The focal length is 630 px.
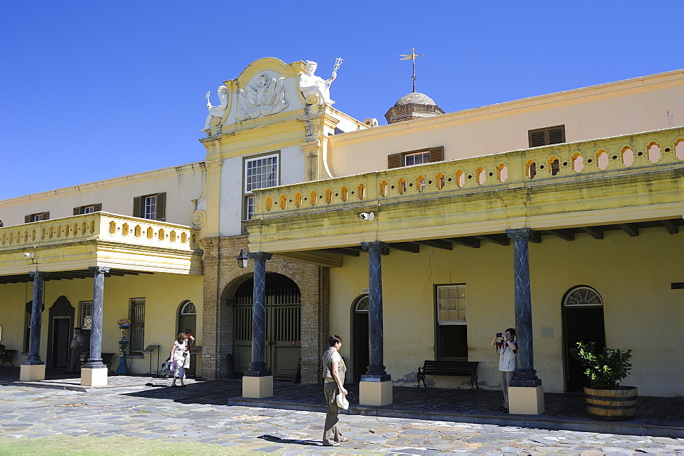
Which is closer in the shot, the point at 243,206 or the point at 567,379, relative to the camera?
the point at 567,379

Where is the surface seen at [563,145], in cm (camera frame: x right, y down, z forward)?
(418, -155, 1193)

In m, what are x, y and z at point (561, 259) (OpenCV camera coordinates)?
(5.31, 0.76, 15.30)

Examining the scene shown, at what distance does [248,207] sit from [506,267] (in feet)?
27.7

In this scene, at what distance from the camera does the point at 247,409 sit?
1356 centimetres

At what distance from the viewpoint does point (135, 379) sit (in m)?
20.1

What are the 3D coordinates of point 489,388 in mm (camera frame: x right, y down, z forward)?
(3707, 4042, 15883)

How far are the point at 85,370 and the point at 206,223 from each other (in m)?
5.90

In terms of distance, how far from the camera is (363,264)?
59.6 feet

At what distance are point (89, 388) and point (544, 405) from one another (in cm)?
1191

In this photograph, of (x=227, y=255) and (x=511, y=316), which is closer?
(x=511, y=316)

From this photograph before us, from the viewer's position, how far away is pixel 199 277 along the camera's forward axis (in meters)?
21.2

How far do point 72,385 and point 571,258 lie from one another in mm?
13965

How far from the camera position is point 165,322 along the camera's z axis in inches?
858

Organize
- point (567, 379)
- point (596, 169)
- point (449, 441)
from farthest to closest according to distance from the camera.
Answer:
point (567, 379), point (596, 169), point (449, 441)

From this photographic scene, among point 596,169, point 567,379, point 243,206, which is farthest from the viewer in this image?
point 243,206

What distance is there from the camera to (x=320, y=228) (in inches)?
579

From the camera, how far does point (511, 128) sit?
16266 millimetres

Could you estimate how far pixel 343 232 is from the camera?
47.2ft

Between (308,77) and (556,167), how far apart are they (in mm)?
8451

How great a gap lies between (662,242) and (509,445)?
7.33 m

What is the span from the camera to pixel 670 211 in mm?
10859

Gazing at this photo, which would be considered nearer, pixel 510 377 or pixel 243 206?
pixel 510 377
